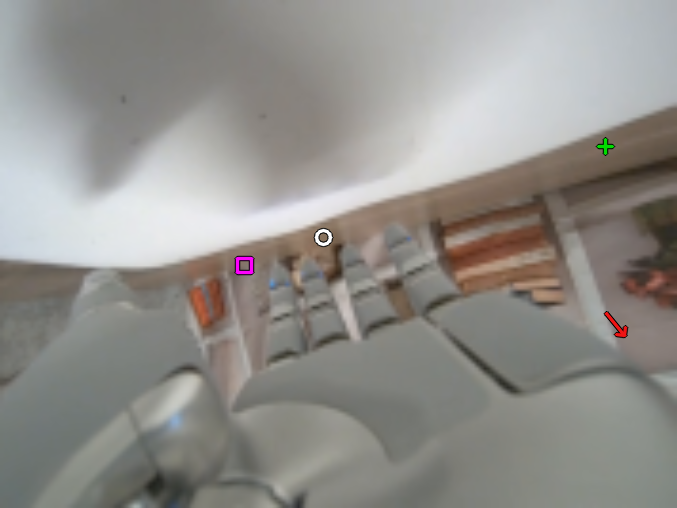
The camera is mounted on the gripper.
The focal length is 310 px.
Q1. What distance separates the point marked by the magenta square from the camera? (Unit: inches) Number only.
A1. 29.1

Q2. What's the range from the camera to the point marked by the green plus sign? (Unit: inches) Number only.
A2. 12.9

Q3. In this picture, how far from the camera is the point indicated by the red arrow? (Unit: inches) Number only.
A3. 17.6

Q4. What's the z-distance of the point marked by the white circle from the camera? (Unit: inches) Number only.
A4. 21.2

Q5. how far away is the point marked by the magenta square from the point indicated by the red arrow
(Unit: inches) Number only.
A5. 25.6

